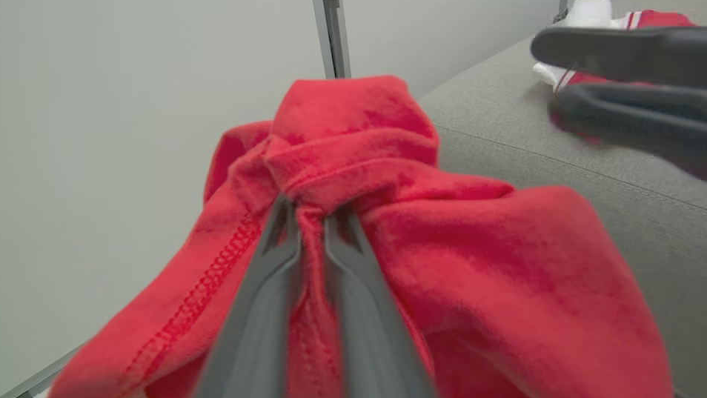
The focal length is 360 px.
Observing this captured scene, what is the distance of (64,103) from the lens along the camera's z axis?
18.44 inches

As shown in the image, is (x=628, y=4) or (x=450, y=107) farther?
(x=628, y=4)

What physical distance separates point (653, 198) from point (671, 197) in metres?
0.014

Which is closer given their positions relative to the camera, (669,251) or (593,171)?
(669,251)

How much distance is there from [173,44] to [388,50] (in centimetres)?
50.7

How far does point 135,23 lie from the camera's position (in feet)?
1.607

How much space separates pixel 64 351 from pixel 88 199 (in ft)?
0.956

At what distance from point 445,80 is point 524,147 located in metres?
0.675

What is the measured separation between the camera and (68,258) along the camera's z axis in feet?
1.805

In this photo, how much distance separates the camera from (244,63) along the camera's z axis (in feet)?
2.075

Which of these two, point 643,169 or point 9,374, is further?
point 9,374

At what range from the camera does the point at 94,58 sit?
0.472 metres

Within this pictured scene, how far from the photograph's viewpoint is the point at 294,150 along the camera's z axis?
3.74 inches

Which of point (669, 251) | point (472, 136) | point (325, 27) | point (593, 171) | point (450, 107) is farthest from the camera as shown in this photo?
point (325, 27)

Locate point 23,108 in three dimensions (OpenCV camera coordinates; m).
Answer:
(-0.449, -0.122, 0.437)

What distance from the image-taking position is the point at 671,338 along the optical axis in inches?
15.16

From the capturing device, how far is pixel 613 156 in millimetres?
399

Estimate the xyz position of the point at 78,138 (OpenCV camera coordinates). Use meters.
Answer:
(-0.411, -0.089, 0.496)

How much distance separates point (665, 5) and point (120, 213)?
1.101 metres

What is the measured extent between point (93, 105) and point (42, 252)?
9.67 inches

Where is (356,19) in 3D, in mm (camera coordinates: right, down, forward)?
(8, -390, 765)

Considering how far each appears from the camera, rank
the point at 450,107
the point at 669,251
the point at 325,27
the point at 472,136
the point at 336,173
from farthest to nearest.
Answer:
the point at 325,27 > the point at 450,107 > the point at 472,136 > the point at 669,251 > the point at 336,173

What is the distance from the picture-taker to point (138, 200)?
0.595 m
